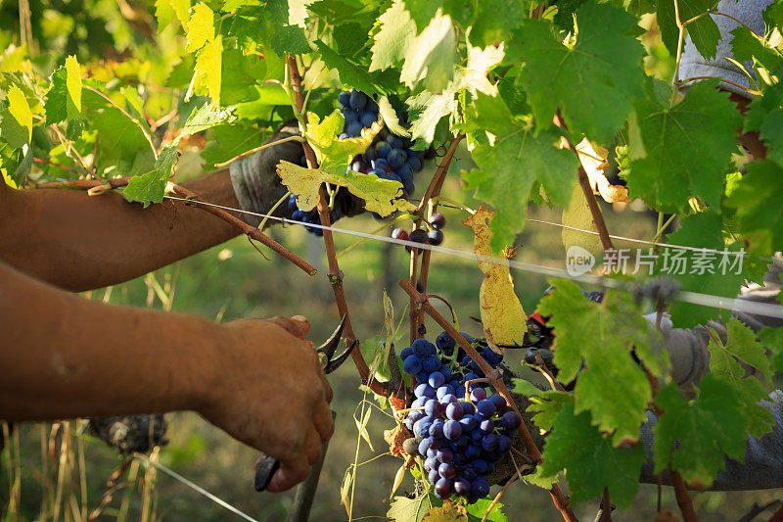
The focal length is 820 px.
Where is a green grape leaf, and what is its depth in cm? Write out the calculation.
Location: (603, 356)
Edges: (572, 282), (636, 439)
Apparent span = sqrt((636 - 572)^2 + (439 - 282)^2) = 170 px
Actual span ≈ 13.5 cm
Depth = focal length * actual span / apparent span = 820 * 13.5 / 170 = 65.1 cm
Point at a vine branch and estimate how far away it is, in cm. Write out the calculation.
Location: (330, 240)
Edges: (289, 55), (377, 393)
Apparent span = sqrt((377 - 289)^2 + (393 - 55)^2) = 349 px
Actual span ≈ 36.9 cm
Depth = focal length * actual span / apparent span = 820 * 36.9 / 349 = 86.7 cm
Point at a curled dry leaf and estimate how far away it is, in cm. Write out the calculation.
Location: (496, 289)
Edges: (479, 207), (510, 344)
Apparent span = sqrt((510 - 479)^2 + (344 - 207)^2) = 140 px
Actual span ≈ 14.5 cm
Depth = focal length * actual span / apparent span = 820 * 14.5 / 140 = 84.9 cm
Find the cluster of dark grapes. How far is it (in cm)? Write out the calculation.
Location: (455, 418)
Edges: (437, 336), (473, 500)
Apparent span = sqrt((473 - 437)^2 + (500 - 336)^2) = 168 px
Actual span ≈ 16.2 cm
Depth = focal length * actual span / apparent span = 820 * 16.2 / 168 = 79.1 cm
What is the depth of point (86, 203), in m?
1.034
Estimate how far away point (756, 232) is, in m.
0.627
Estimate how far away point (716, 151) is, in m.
0.690
